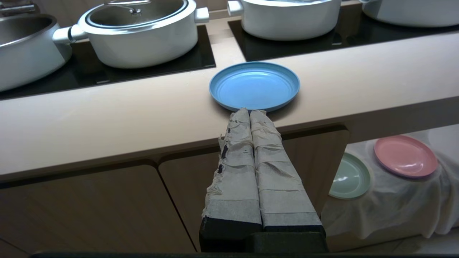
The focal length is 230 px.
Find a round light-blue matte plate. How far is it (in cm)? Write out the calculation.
Location: (254, 85)
Endpoints: (209, 85), (299, 87)
Span in the image = √((299 - 209)² + (87 - 85)²) = 90 px
Real span ≈ 19.8 cm
Distance from the camera = focal length × real span / span in the image = 230 × 19.8 / 90 = 50.6 cm
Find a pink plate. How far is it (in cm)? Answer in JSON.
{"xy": [405, 156], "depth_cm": 85.7}
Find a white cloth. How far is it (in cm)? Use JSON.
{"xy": [400, 201], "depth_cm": 80.6}
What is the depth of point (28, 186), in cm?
44.0
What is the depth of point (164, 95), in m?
0.554
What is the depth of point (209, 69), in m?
0.631
